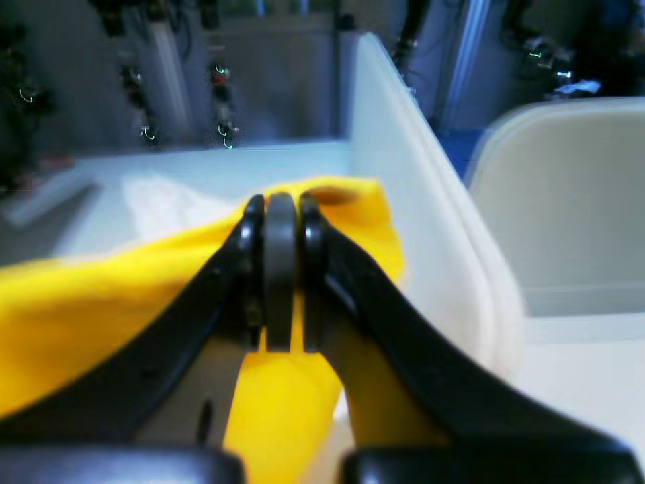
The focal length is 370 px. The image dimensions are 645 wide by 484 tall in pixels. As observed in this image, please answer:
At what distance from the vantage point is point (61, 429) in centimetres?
4.5

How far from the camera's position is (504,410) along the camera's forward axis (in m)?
0.05

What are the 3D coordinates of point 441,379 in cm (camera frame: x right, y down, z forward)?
(1.8, 2.1, 5.7)

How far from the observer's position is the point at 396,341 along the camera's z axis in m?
0.07

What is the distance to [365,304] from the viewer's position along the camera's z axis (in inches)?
2.93

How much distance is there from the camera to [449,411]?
0.05 m

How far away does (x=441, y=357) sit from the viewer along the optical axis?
0.06 m

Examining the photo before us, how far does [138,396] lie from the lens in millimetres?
51

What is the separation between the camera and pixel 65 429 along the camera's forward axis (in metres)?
0.04

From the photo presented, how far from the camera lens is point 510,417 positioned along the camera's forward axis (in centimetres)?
5.1
